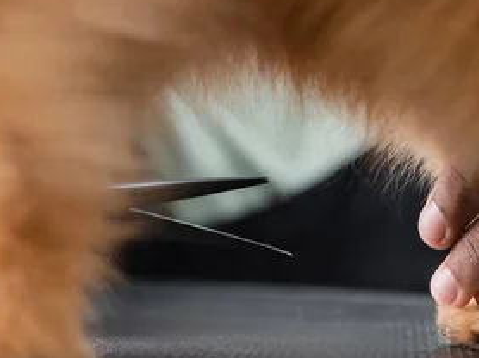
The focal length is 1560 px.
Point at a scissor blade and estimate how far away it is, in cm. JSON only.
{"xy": [205, 231], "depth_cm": 55.9}
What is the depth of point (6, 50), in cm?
36.7
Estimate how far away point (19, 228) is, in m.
0.375
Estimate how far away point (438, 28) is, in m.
0.382
